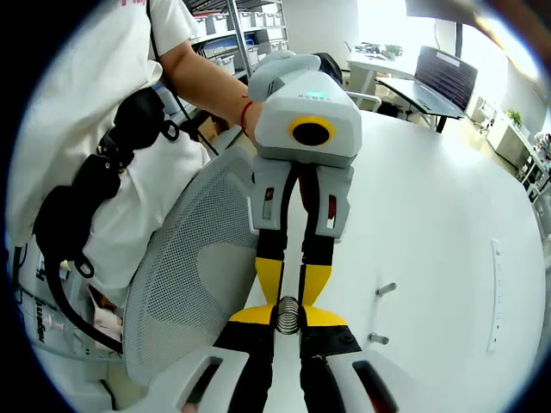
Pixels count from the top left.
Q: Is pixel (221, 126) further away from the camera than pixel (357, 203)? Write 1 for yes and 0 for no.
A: 1
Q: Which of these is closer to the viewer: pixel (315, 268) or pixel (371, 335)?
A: pixel (315, 268)
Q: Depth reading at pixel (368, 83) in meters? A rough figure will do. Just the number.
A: 1.34
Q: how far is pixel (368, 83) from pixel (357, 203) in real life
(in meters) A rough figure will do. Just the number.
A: 1.83
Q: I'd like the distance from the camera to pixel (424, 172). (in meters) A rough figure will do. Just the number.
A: 0.37
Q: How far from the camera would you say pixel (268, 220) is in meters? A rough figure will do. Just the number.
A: 0.14
